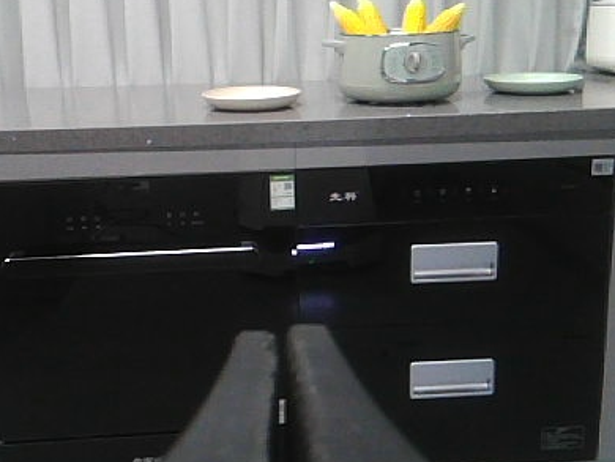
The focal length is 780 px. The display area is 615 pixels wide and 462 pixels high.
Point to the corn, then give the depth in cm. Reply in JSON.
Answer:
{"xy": [417, 16], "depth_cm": 160.0}

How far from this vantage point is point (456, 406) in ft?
5.159

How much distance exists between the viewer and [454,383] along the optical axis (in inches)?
61.35

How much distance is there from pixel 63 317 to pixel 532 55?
4.339 feet

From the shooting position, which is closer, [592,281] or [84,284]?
[84,284]

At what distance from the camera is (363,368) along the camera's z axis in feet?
5.005

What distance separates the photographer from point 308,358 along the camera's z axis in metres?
0.106

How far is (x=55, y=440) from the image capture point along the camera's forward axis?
148.9cm

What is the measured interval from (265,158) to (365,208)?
206 millimetres

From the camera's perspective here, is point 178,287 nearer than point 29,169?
No

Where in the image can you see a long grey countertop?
(109, 117)

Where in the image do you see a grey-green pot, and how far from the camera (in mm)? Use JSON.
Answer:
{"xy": [395, 68], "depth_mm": 1446}

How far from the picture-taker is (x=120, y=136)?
1.343m

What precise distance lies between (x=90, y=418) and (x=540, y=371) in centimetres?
86.7

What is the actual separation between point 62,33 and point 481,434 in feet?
4.418

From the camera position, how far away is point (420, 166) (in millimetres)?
1419

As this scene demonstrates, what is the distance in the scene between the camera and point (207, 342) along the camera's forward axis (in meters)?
1.465

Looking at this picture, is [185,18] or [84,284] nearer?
[84,284]

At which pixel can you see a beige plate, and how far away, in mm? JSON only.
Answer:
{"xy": [249, 96], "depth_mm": 1567}

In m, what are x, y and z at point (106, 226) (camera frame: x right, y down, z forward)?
(-0.358, -0.008, 1.385)

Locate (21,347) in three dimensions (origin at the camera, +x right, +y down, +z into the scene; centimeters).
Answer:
(-51.7, 21.1, 141.8)

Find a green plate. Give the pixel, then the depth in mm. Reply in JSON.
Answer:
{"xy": [533, 84], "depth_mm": 1573}
